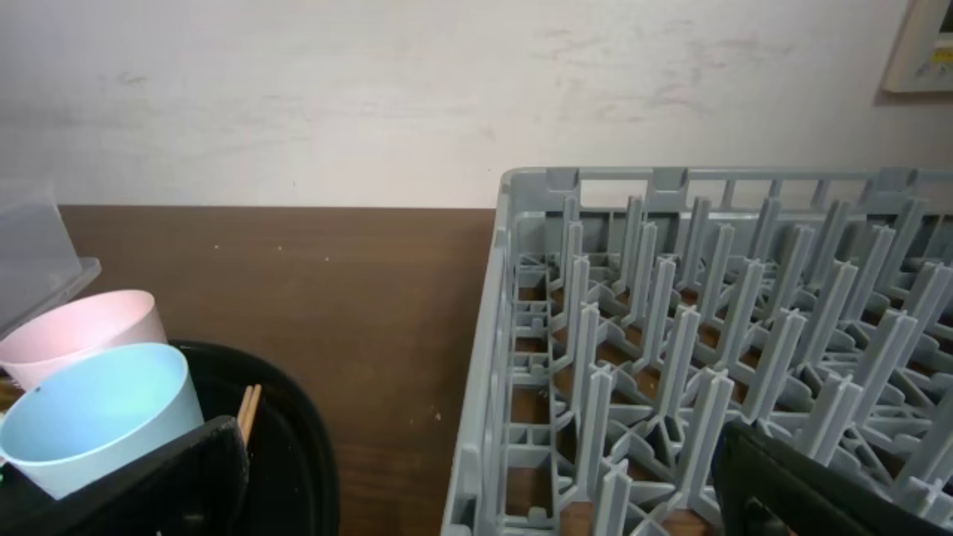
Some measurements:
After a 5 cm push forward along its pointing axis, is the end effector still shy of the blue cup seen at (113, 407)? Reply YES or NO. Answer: YES
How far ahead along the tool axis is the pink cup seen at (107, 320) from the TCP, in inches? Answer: Around 7.4 in forward.
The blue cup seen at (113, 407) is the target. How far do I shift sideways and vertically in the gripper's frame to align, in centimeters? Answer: To center the blue cup seen at (113, 407) on the tool axis, the gripper moves 19.1 cm left and 10.3 cm down.
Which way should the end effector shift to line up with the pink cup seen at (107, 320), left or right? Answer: left
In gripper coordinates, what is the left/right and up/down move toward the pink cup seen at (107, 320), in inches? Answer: It's 9.1 in left and 3.4 in down in the gripper's frame.
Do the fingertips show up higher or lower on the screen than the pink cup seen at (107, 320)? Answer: In the shot, the fingertips appear lower than the pink cup seen at (107, 320).
